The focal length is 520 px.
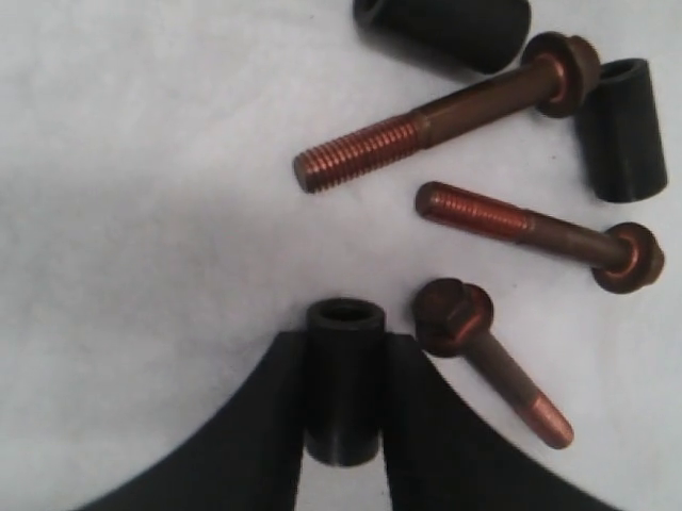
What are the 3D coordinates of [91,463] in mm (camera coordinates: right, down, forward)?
(-50, 46, 106)

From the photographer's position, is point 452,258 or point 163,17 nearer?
point 163,17

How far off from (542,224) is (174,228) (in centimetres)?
8.3

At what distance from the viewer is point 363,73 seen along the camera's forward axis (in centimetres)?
11.0

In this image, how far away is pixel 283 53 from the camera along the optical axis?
0.103 m

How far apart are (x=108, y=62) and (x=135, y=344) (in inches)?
2.10

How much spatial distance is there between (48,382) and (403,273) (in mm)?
76

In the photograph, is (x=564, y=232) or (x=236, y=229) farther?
(x=564, y=232)

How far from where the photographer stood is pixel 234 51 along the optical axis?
10.0cm

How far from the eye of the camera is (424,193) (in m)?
0.117

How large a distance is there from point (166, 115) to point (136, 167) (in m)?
0.011

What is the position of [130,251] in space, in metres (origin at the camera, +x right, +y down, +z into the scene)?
(-0.040, 0.004, 0.101)

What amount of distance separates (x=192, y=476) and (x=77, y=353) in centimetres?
4.9

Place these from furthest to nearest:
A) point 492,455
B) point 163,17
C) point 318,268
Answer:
point 318,268, point 163,17, point 492,455

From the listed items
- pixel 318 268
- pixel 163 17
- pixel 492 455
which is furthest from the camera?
pixel 318 268

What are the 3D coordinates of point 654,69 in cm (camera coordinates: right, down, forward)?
(8.2, -4.3, 13.9)

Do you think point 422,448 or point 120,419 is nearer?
point 422,448

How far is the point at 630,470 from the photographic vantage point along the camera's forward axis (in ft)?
0.554

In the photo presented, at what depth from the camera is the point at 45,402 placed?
3.96 inches

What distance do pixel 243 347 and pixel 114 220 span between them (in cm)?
3.7

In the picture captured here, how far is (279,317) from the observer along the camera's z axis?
11.5 centimetres

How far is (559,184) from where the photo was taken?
0.443 feet

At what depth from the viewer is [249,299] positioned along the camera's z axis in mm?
111
